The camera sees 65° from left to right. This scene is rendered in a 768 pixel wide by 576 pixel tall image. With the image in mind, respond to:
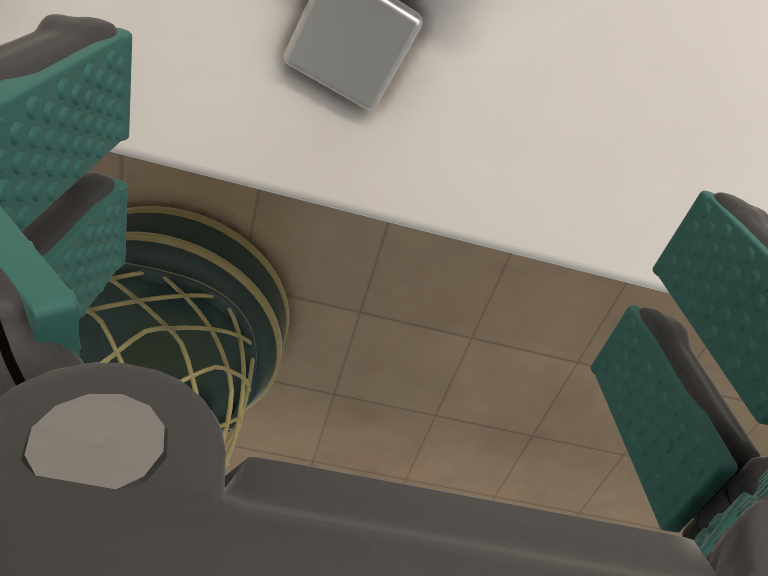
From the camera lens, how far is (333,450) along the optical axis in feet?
6.024

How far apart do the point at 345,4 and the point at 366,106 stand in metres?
0.047

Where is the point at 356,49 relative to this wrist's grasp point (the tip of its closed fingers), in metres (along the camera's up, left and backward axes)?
(0.097, 0.016, -0.151)

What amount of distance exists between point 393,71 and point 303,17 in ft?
0.155

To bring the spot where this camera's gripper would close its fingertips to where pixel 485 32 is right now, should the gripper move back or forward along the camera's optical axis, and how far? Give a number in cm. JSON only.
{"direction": "forward", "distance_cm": 15.7}

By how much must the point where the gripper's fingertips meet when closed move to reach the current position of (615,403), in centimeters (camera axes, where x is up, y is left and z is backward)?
(-3.9, -4.9, -0.7)

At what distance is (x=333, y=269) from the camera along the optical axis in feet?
4.794

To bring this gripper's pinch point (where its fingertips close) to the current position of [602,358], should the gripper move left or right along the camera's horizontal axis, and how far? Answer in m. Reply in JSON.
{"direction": "right", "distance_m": 0.049}

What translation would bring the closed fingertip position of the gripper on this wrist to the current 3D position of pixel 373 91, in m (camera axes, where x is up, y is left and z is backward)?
(0.081, 0.008, -0.162)

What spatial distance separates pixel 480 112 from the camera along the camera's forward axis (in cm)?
30.7

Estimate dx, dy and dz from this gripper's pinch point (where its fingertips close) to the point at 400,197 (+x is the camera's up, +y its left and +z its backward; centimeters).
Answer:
(3.7, -0.6, -20.7)

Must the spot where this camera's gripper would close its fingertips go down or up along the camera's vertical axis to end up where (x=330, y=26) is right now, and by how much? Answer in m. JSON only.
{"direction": "up", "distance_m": 0.106}

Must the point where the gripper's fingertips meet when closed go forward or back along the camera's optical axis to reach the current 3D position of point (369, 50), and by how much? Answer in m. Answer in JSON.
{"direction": "forward", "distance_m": 0.151}

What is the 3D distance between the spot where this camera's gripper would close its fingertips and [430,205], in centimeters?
21.3

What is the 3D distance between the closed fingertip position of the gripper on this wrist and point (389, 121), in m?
0.196

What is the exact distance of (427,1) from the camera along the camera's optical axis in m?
0.278

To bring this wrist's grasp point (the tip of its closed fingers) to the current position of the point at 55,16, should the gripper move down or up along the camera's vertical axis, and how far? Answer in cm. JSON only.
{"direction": "up", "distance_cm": 3.2}

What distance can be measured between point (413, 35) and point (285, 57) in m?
0.061

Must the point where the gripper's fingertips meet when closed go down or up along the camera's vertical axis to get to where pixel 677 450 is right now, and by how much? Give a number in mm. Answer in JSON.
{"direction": "down", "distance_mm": 43}

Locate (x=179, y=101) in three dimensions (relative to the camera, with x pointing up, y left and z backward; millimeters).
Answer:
(95, 104, -307)
